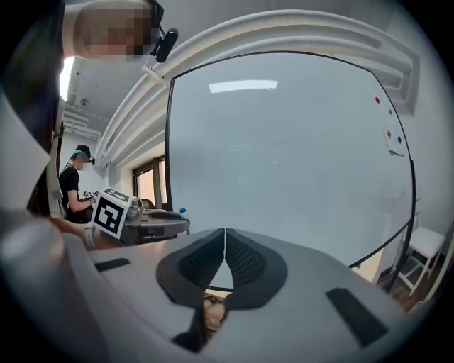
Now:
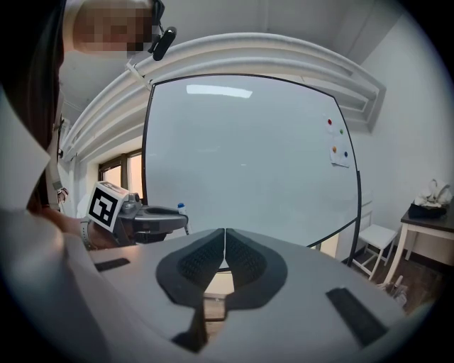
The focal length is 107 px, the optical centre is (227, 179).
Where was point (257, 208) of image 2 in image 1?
[314, 216]
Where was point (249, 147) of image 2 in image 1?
[296, 134]
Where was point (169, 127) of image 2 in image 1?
[193, 122]
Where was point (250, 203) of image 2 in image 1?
[304, 210]
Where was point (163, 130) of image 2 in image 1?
[186, 127]
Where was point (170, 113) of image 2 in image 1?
[192, 107]
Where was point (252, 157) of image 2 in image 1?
[302, 148]
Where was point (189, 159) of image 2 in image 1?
[219, 156]
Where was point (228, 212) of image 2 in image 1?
[276, 224]
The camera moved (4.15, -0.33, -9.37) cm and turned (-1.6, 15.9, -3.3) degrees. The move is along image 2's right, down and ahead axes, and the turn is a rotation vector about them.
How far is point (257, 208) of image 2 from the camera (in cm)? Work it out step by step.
In image 1: (314, 216)
Lens distortion: too large to triangulate
Estimated depth ≈ 38.8 cm
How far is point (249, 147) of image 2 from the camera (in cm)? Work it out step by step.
In image 1: (296, 134)
Lens distortion: too large to triangulate
Estimated depth ≈ 40.0 cm
